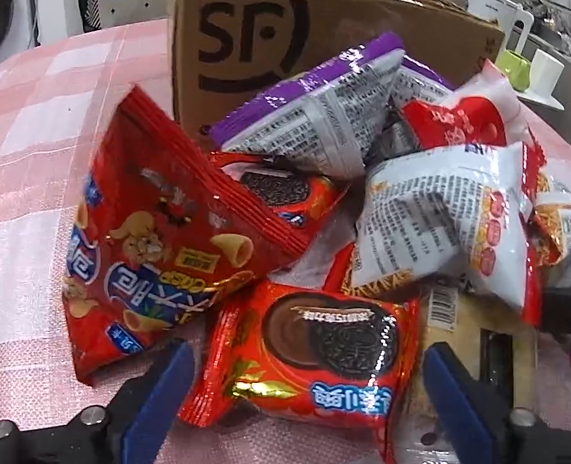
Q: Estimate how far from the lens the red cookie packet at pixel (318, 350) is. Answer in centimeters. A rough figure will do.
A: It's about 13 centimeters away.
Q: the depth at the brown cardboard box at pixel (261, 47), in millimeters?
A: Looks like 181 millimeters.
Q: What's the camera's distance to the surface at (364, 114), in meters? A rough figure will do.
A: I'd say 0.17 meters.
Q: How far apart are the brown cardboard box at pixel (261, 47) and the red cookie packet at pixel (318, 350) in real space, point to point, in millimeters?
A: I'd say 162 millimeters.
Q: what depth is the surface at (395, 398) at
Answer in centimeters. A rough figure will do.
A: That's 12 centimeters.
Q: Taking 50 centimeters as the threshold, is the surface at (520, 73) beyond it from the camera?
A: yes
